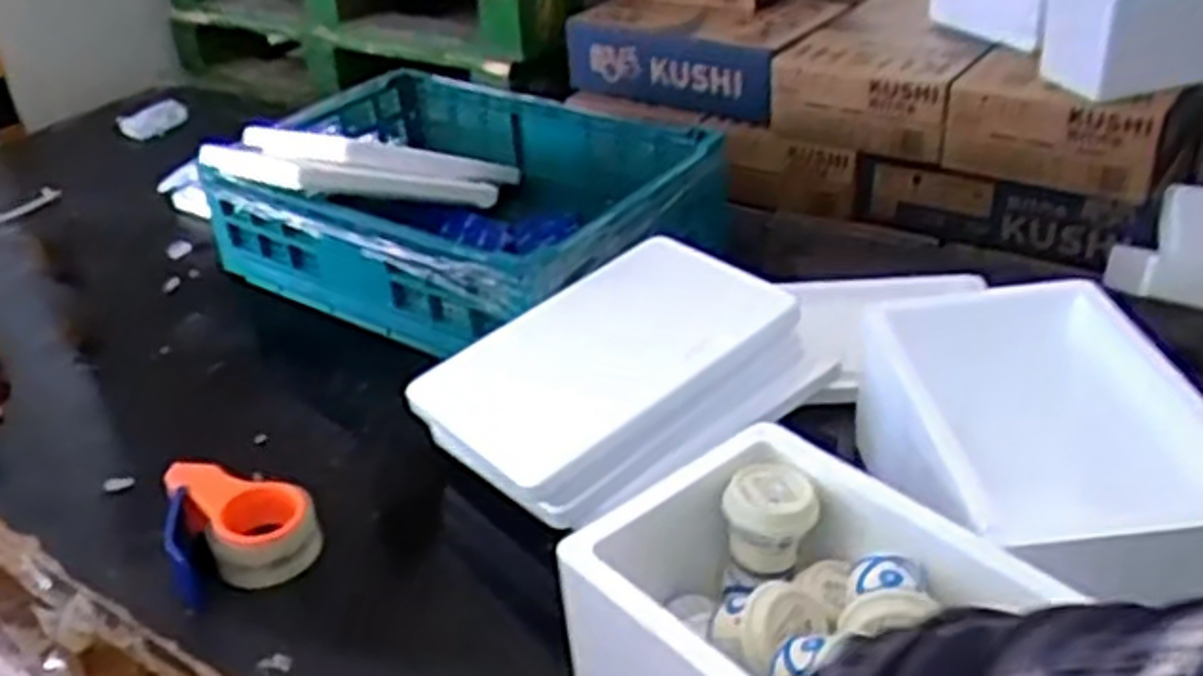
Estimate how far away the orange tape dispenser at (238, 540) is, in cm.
104.4
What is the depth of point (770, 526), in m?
0.827
